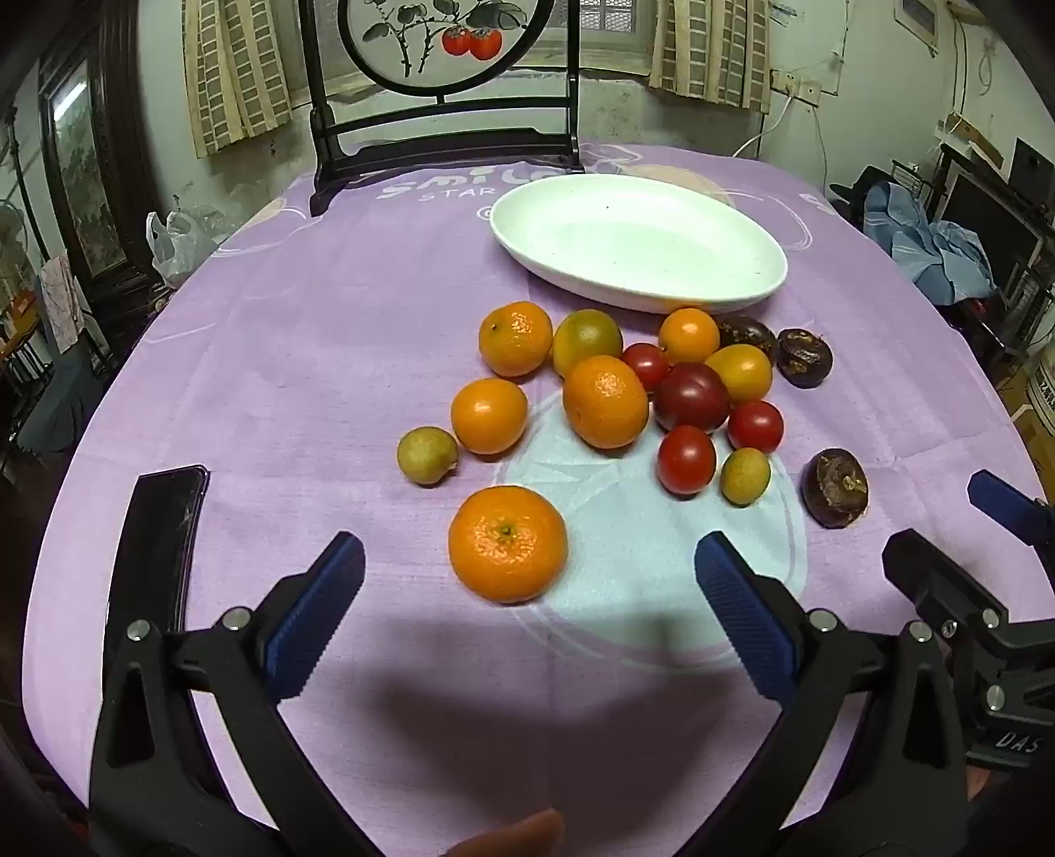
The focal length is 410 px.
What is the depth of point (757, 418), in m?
0.18
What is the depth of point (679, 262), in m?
0.31
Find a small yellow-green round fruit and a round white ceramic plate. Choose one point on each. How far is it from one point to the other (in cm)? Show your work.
Small yellow-green round fruit: pixel (426, 453), depth ≈ 17.7 cm
Round white ceramic plate: pixel (628, 242), depth ≈ 33.1 cm
Gap across the image ≈ 22.0 cm
Depth gap = 33.1 − 17.7 = 15.4 cm
Distance = √(gap across the image² + depth gap²) = √(22.0² + 15.4²) = 26.9 cm
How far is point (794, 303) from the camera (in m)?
0.28
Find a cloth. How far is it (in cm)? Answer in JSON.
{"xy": [448, 715], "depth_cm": 12.2}
